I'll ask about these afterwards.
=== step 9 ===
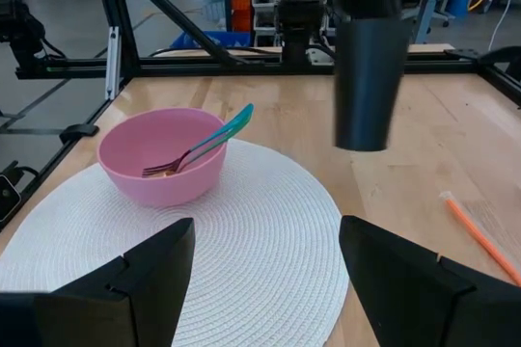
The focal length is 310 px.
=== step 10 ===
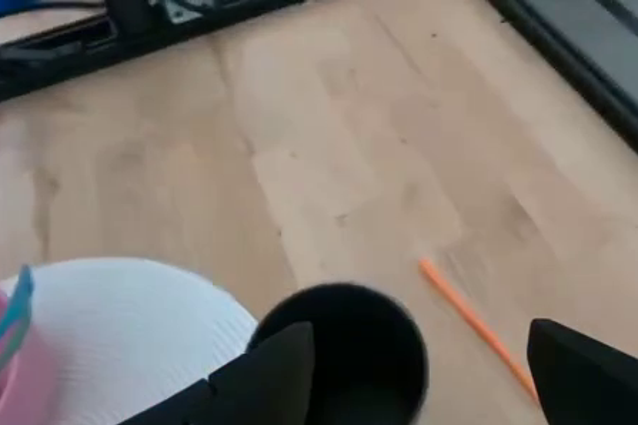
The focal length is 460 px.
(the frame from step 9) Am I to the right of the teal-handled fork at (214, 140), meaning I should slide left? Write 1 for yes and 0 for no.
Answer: 1
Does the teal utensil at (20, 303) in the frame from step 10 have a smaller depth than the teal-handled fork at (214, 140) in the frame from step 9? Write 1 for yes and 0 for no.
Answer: 1
